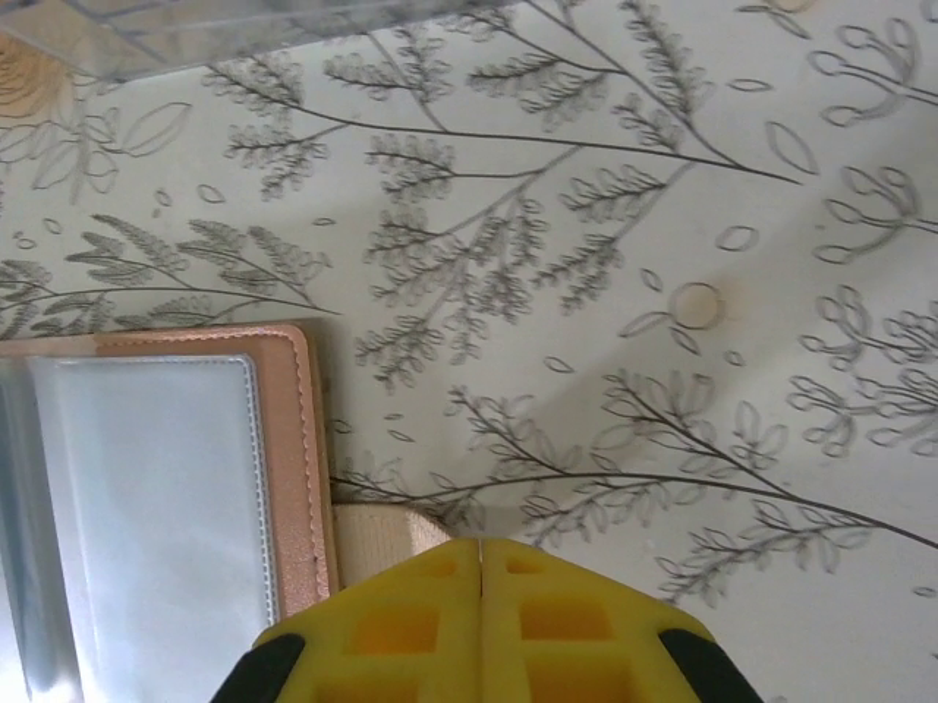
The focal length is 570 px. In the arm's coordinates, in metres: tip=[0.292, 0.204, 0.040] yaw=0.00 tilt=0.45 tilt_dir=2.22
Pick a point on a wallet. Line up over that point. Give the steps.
Wallet: pixel (164, 476)
Where the gripper would land: (515, 511)
Offset right in the image: about -0.082 m
Offset up in the image: about 0.004 m
Image right, in the arm's axes = (cos(yaw), sin(yaw)) = (cos(0.00), sin(0.00)) = (1.000, 0.000)
Image up, in the arm's axes = (-sin(yaw), cos(yaw)) = (0.000, 1.000)
Move = offset right * image right + offset up * image up = -0.082 * (1.000, 0.000) + 0.004 * (0.000, 1.000) = (-0.082, 0.004) m
New position = tip + move = (0.292, 0.204) + (-0.082, 0.004) = (0.210, 0.208) m
Length of the move = sqrt((-0.082)^2 + 0.004^2) = 0.082 m
Lined up before the move (within 0.02 m)? 0.082 >= 0.02, so no
